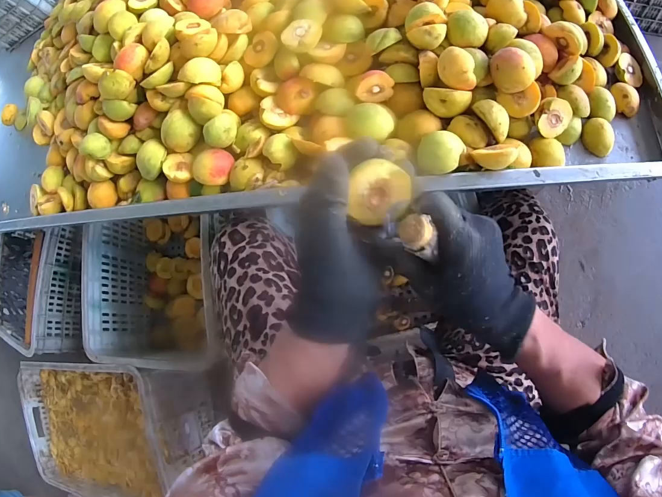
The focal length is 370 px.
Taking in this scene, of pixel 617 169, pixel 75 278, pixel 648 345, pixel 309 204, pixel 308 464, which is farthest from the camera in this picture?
pixel 75 278

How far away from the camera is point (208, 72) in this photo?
0.480m

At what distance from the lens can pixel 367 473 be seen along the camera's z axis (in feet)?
0.592

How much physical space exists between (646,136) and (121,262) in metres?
1.180

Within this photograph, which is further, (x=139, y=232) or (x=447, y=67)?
(x=139, y=232)

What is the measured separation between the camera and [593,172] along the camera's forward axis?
0.396m

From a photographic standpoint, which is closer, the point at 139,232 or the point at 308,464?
the point at 308,464

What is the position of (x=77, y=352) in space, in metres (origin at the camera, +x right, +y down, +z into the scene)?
(-0.800, 0.349, 0.937)

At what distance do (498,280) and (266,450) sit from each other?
0.238 m

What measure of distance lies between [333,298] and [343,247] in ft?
0.140

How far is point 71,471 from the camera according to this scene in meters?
0.720

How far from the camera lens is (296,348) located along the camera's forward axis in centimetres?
31.0

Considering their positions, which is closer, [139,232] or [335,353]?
[335,353]

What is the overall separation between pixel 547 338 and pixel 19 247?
1.224 metres

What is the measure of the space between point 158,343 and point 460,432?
89.6 centimetres

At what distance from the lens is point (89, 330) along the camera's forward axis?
697mm

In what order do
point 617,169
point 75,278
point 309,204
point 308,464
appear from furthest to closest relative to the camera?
point 75,278 > point 617,169 > point 309,204 > point 308,464

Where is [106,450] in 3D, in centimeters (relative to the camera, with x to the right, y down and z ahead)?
(-58.2, 54.4, 72.9)

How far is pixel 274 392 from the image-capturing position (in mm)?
310

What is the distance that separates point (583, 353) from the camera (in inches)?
10.42

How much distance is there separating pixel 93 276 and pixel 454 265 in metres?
0.807

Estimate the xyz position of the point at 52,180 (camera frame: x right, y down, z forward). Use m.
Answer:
(-0.554, -0.119, 0.570)

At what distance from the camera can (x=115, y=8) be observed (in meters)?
0.471
